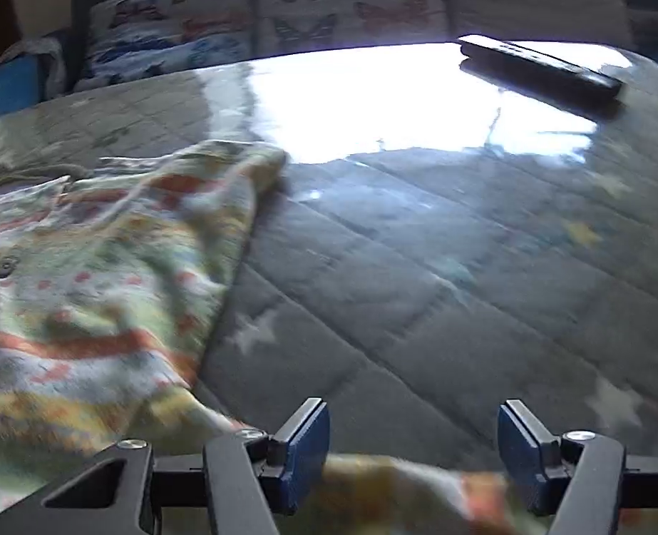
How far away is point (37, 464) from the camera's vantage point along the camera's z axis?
0.561 feet

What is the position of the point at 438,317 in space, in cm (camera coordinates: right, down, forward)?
(4.5, 2.0, 21.5)

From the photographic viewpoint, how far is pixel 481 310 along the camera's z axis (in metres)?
0.215

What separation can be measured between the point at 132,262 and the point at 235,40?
1537 millimetres

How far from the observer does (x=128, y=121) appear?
0.442 meters

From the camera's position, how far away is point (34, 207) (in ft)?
1.124

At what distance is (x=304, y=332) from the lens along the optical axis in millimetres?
219

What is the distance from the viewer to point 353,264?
0.248 meters

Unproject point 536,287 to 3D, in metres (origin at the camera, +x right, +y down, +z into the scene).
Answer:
(0.091, 0.009, 0.221)

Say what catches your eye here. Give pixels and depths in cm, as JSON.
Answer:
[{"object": "black remote", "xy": [538, 75], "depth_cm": 40.8}, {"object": "shirt", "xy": [57, 289], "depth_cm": 25.7}]

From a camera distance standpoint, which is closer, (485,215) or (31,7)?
(485,215)

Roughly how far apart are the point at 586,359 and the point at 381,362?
80 millimetres

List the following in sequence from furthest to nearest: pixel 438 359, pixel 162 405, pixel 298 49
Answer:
pixel 298 49 → pixel 438 359 → pixel 162 405

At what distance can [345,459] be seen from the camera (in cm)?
15.8

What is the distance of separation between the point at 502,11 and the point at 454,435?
1675 mm

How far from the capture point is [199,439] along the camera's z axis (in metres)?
0.162

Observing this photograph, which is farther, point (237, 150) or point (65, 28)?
point (65, 28)

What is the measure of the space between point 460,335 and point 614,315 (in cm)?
6.9
